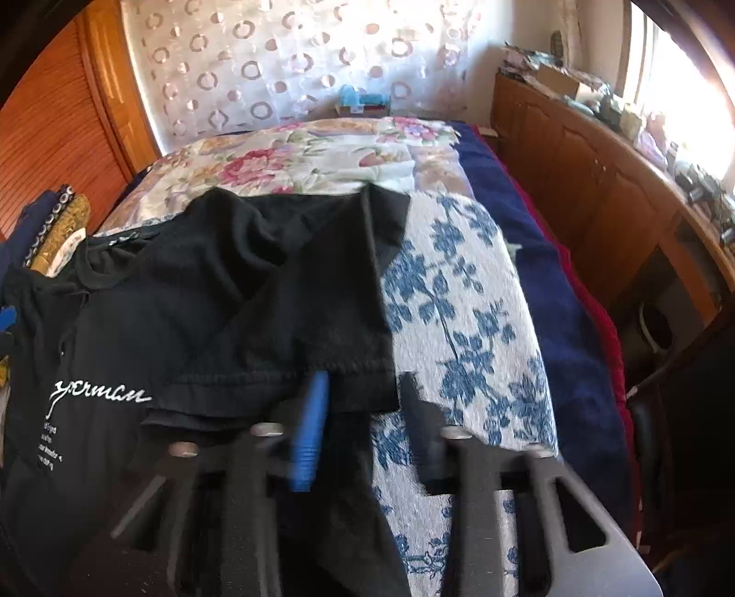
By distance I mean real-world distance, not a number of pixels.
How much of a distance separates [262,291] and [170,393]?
80mm

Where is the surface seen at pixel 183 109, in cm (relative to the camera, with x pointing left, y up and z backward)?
(124.5, 138.2, -135.2)

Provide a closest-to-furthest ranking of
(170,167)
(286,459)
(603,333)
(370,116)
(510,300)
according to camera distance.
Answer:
(286,459) < (510,300) < (603,333) < (170,167) < (370,116)

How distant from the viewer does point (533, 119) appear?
3.485ft

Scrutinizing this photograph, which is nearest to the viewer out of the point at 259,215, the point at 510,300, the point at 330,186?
the point at 510,300

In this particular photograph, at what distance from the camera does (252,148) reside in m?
0.954

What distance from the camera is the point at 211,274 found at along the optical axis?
0.177 metres

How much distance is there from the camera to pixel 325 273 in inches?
6.04

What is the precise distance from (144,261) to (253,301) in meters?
0.138

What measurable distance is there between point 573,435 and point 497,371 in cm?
34.7

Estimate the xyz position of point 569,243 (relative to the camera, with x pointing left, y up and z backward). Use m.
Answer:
(-0.964, 0.281, -1.021)

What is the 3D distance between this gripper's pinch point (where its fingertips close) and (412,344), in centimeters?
3.8

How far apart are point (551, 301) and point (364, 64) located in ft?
5.610

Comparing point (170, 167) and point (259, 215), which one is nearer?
point (259, 215)

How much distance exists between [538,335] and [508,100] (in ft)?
5.383

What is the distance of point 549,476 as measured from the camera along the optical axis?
0.053 meters

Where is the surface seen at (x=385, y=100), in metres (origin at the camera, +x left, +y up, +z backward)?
(-0.157, 1.232, -1.386)

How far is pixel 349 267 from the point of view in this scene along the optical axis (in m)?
0.152

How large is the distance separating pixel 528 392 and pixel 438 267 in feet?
0.314

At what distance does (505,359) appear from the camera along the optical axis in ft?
0.460

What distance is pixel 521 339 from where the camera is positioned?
144mm

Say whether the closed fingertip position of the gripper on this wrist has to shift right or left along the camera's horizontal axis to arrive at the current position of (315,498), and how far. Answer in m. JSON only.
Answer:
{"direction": "left", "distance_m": 0.020}

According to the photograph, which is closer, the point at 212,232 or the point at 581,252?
the point at 212,232

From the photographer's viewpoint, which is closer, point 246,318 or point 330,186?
point 246,318

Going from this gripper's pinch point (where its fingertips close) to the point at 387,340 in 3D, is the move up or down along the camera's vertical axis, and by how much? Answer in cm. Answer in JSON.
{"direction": "up", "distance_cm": 2.0}

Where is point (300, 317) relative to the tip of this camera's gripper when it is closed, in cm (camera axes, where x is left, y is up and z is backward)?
(3.1, 3.0, -1.2)

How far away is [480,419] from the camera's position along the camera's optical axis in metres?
0.124
